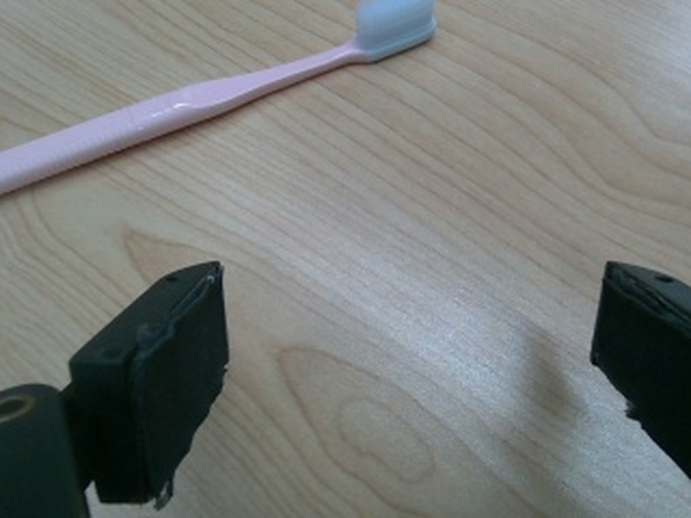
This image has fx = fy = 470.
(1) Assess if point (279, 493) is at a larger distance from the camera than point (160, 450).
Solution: yes
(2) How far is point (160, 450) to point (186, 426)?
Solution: The Euclidean distance from point (160, 450) to point (186, 426) measures 0.8 centimeters.
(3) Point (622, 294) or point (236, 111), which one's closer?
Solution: Depth-wise, of point (236, 111) and point (622, 294), the nearer is point (622, 294).
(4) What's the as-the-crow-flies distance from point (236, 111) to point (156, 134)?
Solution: The distance of point (236, 111) from point (156, 134) is about 2.6 centimeters.
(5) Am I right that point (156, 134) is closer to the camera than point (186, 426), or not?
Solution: no
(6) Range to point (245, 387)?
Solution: In this image, the depth of point (245, 387) is roughly 11.7 centimeters.
